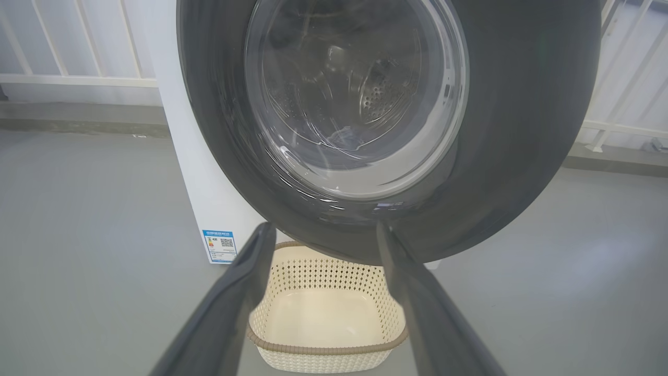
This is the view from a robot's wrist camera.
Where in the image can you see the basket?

324,333

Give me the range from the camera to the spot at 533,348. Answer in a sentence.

It's about 50.4cm away.

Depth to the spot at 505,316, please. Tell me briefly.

56.2cm, roughly.

